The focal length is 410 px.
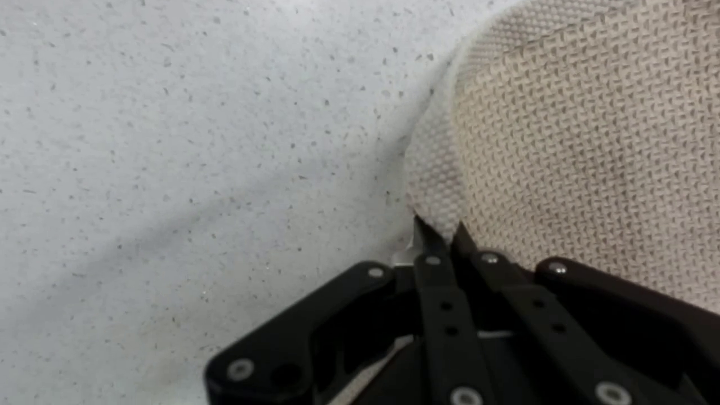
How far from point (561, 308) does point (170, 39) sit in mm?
190

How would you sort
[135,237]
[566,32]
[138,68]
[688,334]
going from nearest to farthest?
1. [688,334]
2. [566,32]
3. [138,68]
4. [135,237]

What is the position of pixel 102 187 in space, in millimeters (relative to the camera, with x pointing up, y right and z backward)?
(5, -135, -212)

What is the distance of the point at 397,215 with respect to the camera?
8.01 inches

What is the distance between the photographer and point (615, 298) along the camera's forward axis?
0.348 feet

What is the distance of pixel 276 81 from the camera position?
189 mm

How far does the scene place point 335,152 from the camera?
0.197 meters

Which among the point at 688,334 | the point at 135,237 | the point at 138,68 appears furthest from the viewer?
the point at 135,237

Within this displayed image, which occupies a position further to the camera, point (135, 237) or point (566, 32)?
point (135, 237)

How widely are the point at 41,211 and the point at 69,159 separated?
3.6cm

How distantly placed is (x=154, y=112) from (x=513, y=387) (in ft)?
0.631

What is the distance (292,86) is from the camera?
189 millimetres

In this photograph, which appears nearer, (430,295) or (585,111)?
(430,295)

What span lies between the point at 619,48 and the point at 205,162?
0.633 feet

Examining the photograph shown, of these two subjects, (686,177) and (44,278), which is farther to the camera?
(44,278)

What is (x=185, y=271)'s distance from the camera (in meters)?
0.223

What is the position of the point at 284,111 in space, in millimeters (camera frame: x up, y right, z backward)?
(41, -37, -193)

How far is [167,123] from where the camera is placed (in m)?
0.199

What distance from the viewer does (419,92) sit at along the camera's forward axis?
0.608 ft

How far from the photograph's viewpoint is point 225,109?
195mm

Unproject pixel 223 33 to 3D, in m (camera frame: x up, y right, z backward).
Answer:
(0.074, -0.063, -0.185)

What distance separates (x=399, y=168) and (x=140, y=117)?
5.04 inches
